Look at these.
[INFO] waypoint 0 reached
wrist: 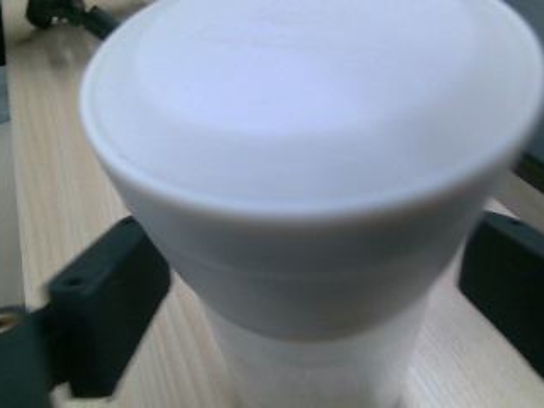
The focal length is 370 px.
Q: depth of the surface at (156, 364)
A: 15.0 centimetres.
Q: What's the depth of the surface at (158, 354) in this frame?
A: 15.3 centimetres.
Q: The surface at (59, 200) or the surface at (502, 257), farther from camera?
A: The surface at (59, 200).
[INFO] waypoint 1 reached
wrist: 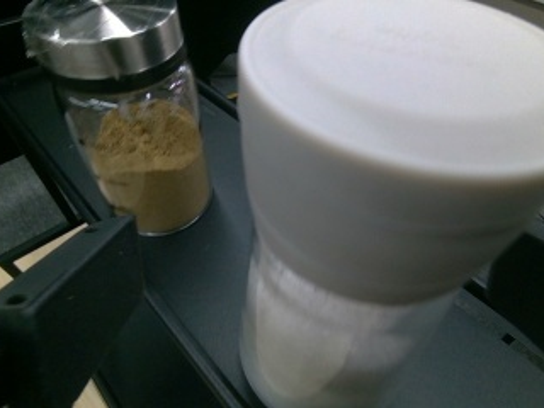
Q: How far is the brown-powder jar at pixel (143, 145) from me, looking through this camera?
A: 18.6 centimetres.
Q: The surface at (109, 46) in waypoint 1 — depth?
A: 15.5 centimetres.
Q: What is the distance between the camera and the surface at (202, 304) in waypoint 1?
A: 19.9 centimetres.
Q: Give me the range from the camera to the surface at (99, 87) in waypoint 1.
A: 16.5 centimetres.
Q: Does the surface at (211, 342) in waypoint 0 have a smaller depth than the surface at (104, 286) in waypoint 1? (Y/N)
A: N.
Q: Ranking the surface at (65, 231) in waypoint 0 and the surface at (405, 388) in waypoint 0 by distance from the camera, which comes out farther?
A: The surface at (65, 231) in waypoint 0.
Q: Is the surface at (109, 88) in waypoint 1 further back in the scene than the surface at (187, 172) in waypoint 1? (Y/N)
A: N.
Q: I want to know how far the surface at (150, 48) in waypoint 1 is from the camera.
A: 16.5 centimetres.
